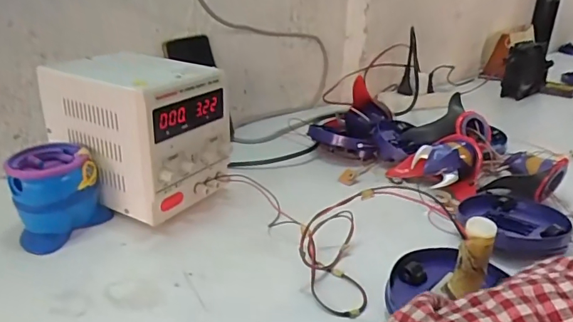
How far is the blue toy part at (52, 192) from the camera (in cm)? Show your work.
Edges: (25, 148), (59, 248)
Real size ≈ 10.9 cm
Size in the image = √((59 − 25)² + (248 − 148)²) = 106 px
Focal length ≈ 480 px
Distance from the camera = focal length × real size ÷ size in the image = 480 × 10.9 ÷ 106 = 49.4 cm
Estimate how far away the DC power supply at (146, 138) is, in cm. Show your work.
Edges: (47, 138), (230, 138)
Real size ≈ 21.3 cm
Size in the image = 230 − 47 = 183 px
Distance from the camera = focal length × real size ÷ size in the image = 480 × 21.3 ÷ 183 = 55.9 cm
